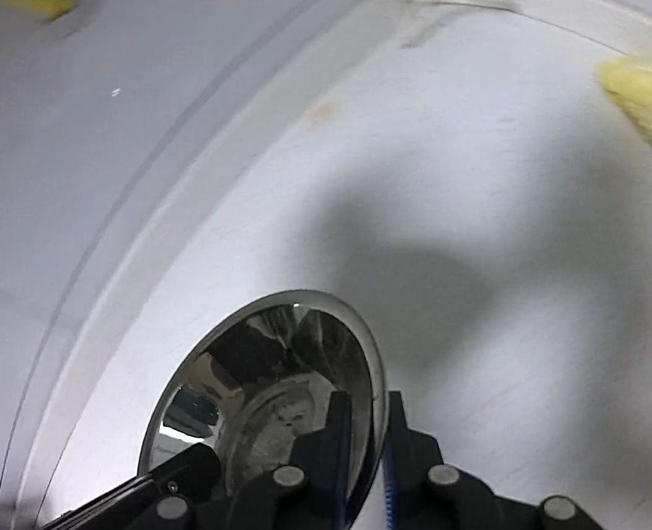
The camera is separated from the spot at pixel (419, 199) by 24.3 centimetres.
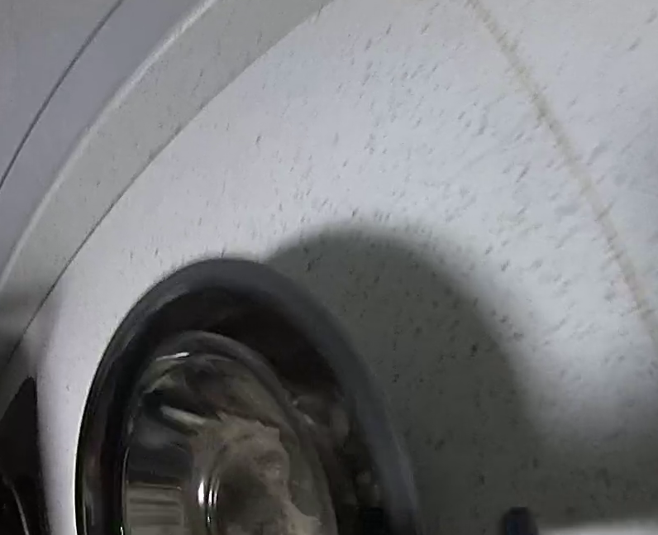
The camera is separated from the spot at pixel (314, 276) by 20.2 centimetres.
